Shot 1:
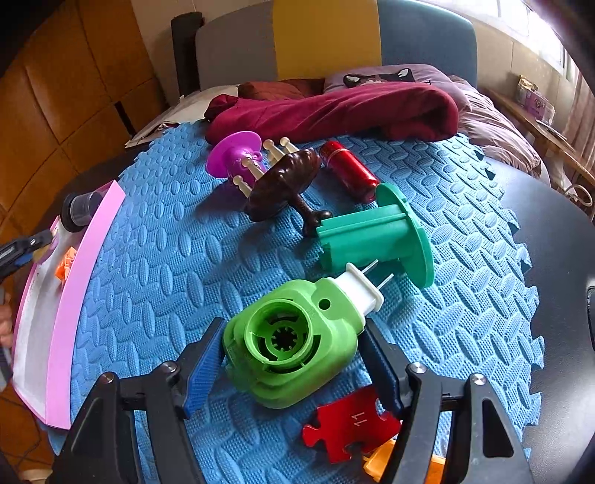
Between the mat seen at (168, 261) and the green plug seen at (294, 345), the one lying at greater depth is the mat.
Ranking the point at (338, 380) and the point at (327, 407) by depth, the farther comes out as the point at (338, 380).
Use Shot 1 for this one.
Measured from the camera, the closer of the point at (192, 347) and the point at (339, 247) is the point at (192, 347).
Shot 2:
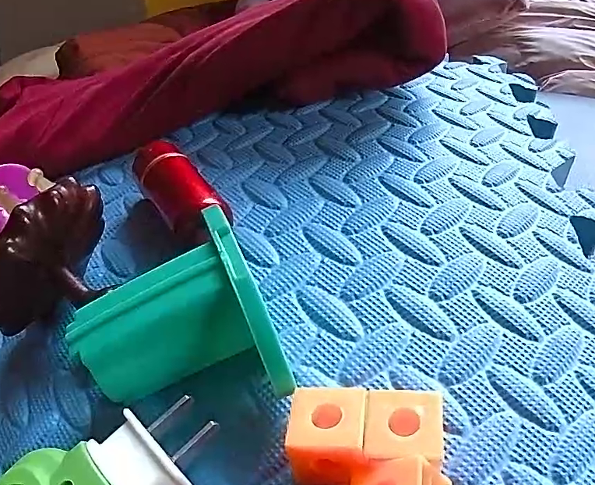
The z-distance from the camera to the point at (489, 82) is 295 mm.
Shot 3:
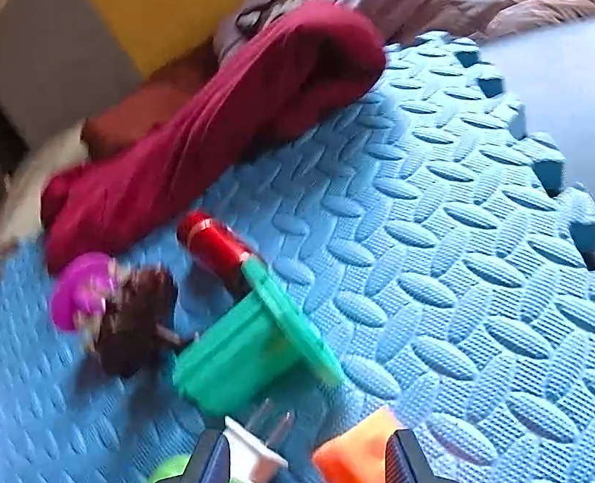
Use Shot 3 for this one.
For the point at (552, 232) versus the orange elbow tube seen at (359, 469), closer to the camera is the orange elbow tube seen at (359, 469).
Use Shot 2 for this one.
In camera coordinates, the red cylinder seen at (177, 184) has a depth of 197 mm.
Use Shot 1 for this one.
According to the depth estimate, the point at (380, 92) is 189 mm from the camera.
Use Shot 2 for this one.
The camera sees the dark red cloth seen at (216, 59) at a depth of 246 mm.
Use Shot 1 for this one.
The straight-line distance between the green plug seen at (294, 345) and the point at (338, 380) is 39 mm.
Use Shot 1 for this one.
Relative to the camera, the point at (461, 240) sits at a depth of 145 mm.
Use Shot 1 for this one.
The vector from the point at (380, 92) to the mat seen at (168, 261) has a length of 274 mm.
